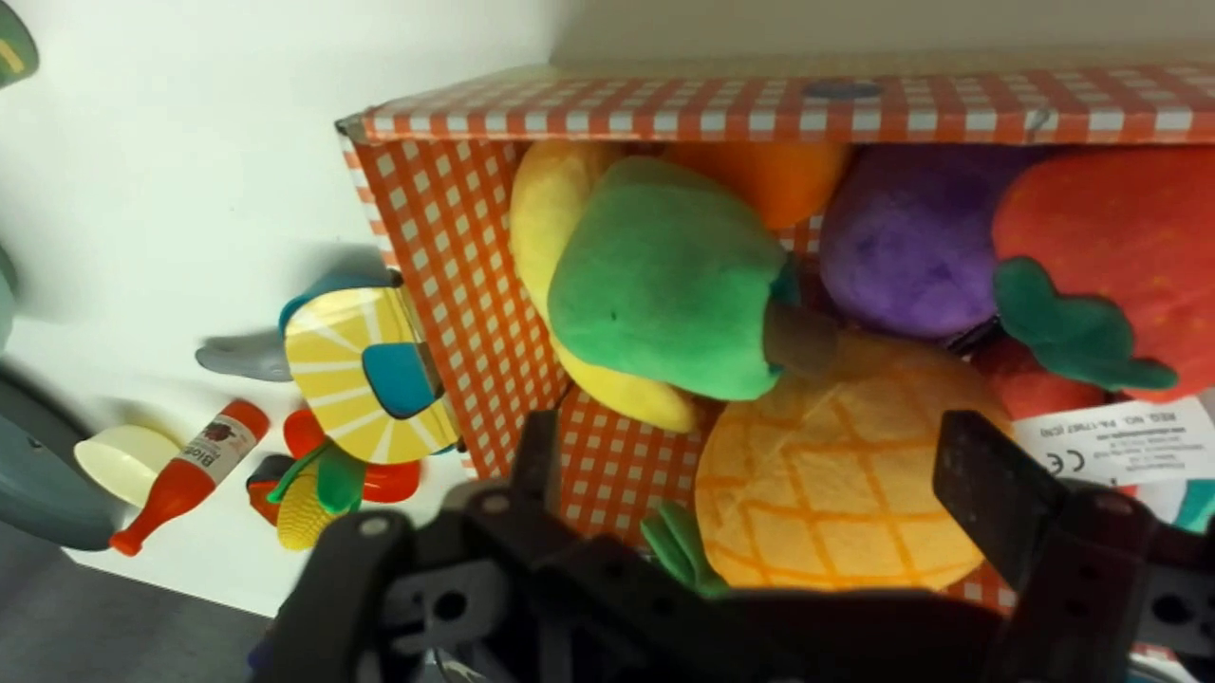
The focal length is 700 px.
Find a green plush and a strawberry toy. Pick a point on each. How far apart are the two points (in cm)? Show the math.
Green plush: pixel (668, 276), depth ~ 17.8 cm
Strawberry toy: pixel (1103, 235), depth ~ 13.2 cm
Offset in the image plane ~ 7.8 cm
Depth offset = 17.8 - 13.2 = 4.6 cm
Total distance = sqrt(offset in the image plane**2 + depth offset**2) = sqrt(7.8**2 + 4.6**2) = 9.1 cm
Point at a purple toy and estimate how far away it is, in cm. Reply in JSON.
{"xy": [905, 248], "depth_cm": 19.5}
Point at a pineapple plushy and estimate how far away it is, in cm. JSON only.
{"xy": [820, 513], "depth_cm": 18.9}
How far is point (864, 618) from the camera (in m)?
0.092
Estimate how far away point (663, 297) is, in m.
0.178
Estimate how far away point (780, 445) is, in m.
0.197
